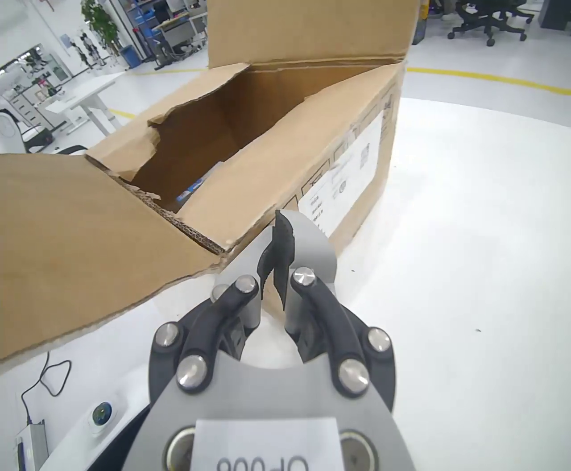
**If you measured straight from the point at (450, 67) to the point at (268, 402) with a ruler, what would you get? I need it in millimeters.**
Around 2459mm.

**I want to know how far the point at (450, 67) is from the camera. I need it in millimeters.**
Around 1566mm.

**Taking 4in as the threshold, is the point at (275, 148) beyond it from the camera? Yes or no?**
Yes.

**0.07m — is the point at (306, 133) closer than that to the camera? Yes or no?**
No.

